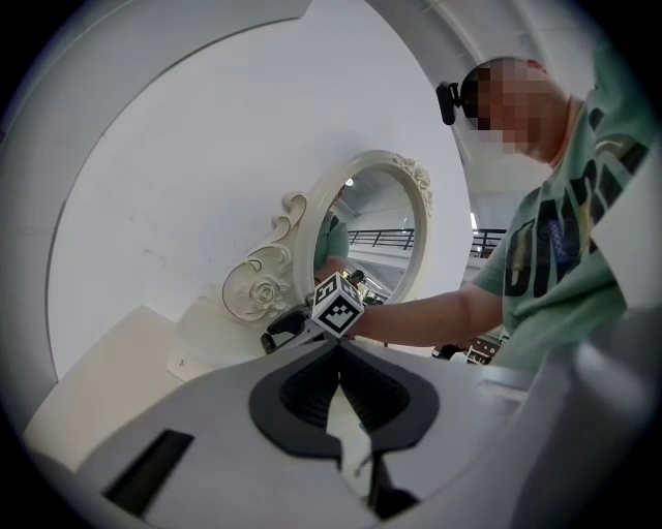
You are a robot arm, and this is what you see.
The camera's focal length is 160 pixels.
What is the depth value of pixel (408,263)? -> 64.0 centimetres.
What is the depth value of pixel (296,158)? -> 33.3 centimetres.
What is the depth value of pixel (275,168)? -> 31.5 centimetres.
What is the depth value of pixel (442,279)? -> 79.2 centimetres.
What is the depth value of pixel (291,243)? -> 33.8 centimetres.
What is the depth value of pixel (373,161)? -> 41.2 centimetres.
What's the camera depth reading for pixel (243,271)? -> It's about 29.7 centimetres away.
